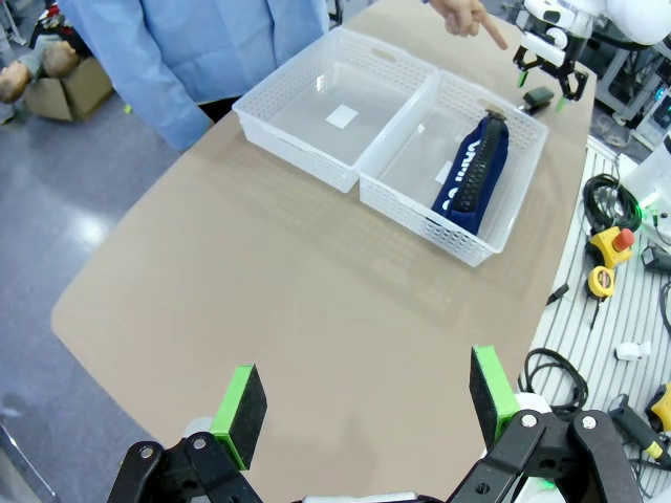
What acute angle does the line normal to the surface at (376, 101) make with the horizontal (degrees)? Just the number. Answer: 89
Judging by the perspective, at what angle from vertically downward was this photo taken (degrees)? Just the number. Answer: 26
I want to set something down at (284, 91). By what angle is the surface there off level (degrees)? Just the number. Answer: 77
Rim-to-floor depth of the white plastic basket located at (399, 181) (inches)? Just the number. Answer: 3
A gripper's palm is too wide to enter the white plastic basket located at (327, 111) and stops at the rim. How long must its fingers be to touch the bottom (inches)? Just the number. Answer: 3
